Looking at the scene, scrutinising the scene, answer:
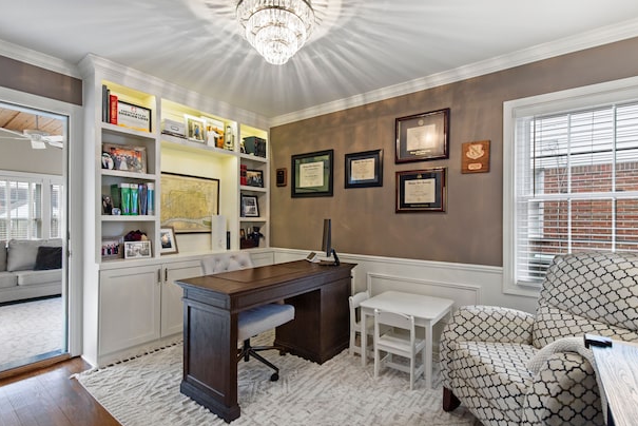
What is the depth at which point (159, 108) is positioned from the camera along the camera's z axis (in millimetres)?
3237

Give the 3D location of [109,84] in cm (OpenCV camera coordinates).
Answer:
(-196, -119, 299)

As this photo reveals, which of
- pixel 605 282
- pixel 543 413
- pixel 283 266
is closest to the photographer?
pixel 543 413

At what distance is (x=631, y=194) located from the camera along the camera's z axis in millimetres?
2327

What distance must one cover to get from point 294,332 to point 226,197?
1969 mm

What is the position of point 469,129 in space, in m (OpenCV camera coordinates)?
(1.36, -0.76, 2.95)

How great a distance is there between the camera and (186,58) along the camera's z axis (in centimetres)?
276

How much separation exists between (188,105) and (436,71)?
2.56m

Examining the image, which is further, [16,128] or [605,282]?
[16,128]

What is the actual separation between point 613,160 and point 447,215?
4.00 ft

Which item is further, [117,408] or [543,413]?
[117,408]

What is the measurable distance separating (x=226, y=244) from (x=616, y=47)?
398 centimetres

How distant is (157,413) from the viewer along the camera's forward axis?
211cm

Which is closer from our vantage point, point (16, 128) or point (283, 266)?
point (283, 266)

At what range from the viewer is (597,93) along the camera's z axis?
2.42m

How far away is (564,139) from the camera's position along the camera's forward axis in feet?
8.52

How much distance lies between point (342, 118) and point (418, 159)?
1.07 meters

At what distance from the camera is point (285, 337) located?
3135mm

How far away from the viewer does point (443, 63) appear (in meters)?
2.86

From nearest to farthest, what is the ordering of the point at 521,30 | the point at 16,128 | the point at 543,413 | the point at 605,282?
the point at 543,413 → the point at 605,282 → the point at 521,30 → the point at 16,128

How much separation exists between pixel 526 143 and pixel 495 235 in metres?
0.81

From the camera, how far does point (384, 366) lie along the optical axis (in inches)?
108

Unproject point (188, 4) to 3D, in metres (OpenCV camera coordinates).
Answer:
(-0.83, -1.31, 2.04)
